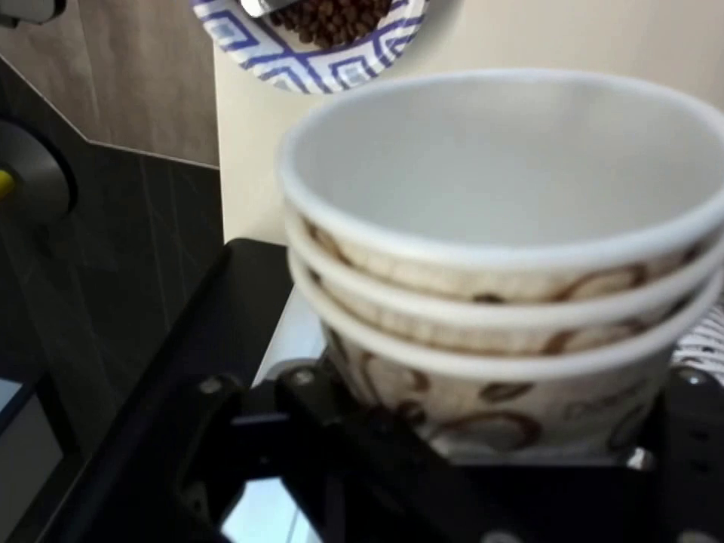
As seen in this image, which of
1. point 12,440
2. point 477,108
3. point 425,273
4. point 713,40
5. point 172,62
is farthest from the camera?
point 12,440

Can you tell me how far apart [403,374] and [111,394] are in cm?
258.8

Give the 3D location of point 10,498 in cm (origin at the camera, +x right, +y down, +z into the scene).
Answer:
(-147.8, 95.7, 232.3)

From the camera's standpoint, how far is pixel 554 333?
8.8 centimetres

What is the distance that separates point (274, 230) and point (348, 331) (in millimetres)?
402

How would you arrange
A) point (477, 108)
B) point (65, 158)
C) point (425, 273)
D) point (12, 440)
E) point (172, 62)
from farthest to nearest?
1. point (12, 440)
2. point (65, 158)
3. point (172, 62)
4. point (477, 108)
5. point (425, 273)

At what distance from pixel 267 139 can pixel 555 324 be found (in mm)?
383

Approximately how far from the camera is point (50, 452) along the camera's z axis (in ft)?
8.338

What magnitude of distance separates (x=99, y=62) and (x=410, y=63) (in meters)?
1.266

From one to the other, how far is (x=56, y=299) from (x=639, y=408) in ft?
7.369

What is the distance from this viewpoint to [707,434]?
0.094 meters

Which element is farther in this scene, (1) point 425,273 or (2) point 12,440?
(2) point 12,440

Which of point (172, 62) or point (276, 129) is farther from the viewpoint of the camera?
point (172, 62)

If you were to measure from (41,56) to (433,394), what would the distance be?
5.358 ft

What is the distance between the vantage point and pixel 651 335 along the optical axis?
0.092m

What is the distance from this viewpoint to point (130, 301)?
1.965 meters

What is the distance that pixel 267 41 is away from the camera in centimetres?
36.3

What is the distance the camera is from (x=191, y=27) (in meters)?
1.291

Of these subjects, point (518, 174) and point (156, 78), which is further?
point (156, 78)

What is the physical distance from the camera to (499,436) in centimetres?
10.4

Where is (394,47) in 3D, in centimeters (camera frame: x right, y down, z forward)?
(1.9, -13.6, 33.7)

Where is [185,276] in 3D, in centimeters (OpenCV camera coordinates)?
(-58.3, 1.6, 183.1)

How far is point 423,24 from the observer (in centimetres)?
36.1
